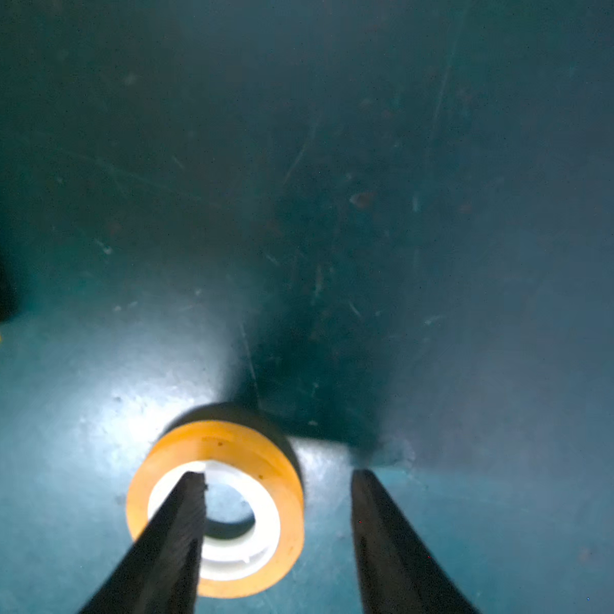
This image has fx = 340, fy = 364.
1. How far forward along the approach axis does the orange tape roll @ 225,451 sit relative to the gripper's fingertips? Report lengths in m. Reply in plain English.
Along the gripper's pointing direction, the orange tape roll @ 225,451 lies ahead of the fingertips by 0.006 m.
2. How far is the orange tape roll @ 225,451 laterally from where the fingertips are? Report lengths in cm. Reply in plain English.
Compared with the fingertips, the orange tape roll @ 225,451 sits off to the side by 1.2 cm left.
